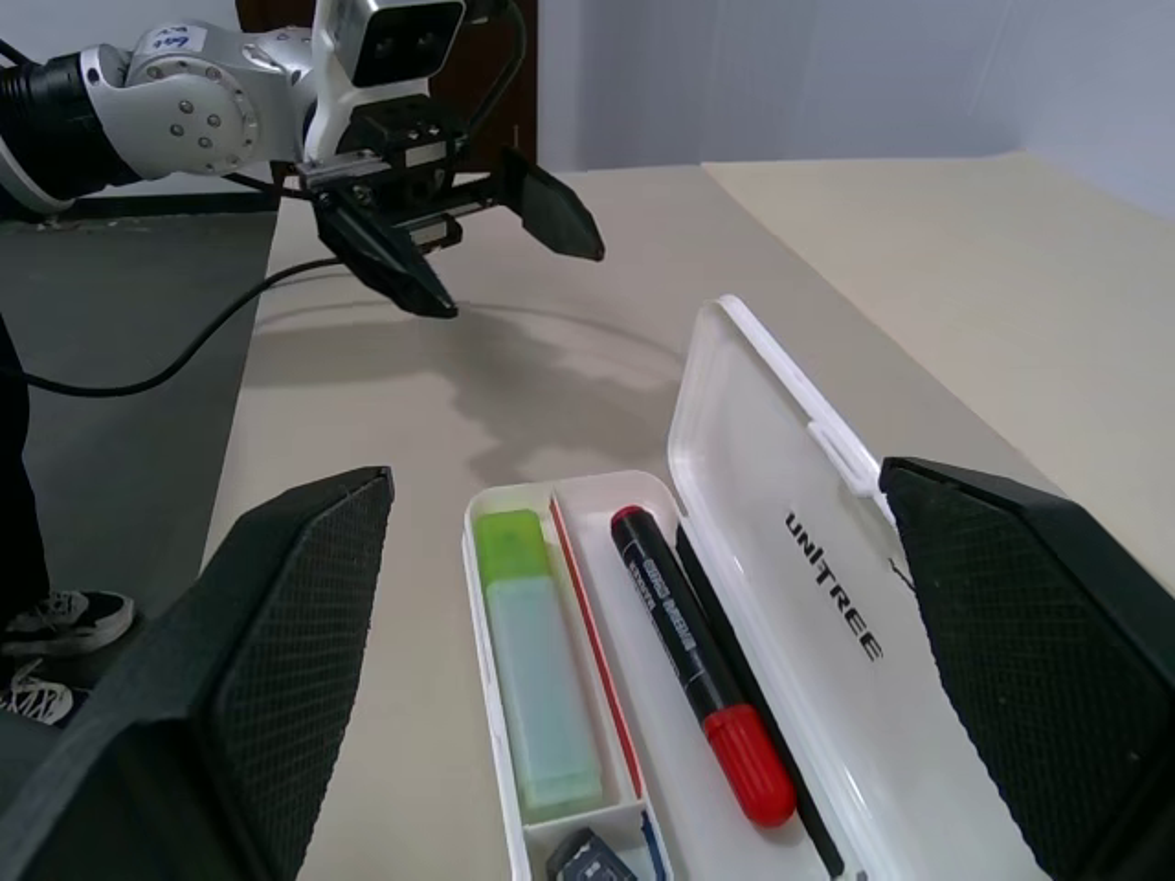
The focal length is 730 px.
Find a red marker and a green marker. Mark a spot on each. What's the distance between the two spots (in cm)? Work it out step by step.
Red marker: at (731, 725), depth ≈ 21.6 cm
Green marker: at (553, 744), depth ≈ 21.8 cm
Gap in the image plane ≈ 5.4 cm
Depth gap = 21.8 - 21.6 = 0.2 cm
Straight-line distance = √(gap in the image plane² + depth gap²) = √(5.4² + 0.2²) = 5.4 cm
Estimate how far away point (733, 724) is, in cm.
21.6
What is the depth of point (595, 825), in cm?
19.9
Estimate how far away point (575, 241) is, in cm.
31.9
